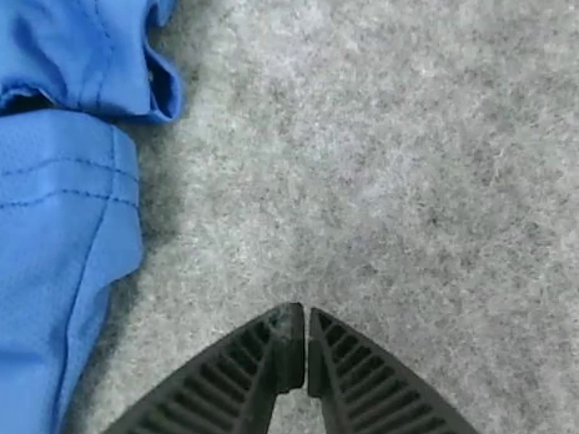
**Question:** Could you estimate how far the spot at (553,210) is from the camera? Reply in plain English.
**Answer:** Judging by eye, the spot at (553,210) is 13.3 cm from the camera.

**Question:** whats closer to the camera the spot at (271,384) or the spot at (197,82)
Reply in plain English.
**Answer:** Of the spot at (271,384) and the spot at (197,82), nearest the camera position is the spot at (271,384).

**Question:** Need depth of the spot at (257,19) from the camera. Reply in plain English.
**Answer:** The spot at (257,19) appears at a camera distance of 14.7 cm.

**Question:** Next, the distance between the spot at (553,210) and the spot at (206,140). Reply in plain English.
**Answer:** In the real scene, the spot at (553,210) and the spot at (206,140) are separated by 8.8 cm, point to point.

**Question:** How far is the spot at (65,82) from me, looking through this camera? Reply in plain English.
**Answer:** From the viewpoint of this photo, the spot at (65,82) is 13.5 cm away.

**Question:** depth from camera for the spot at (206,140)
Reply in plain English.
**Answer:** The camera is separated from the spot at (206,140) by 14.5 cm.

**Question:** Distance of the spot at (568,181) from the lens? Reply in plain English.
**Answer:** The distance from the camera to the spot at (568,181) is 13.4 cm.

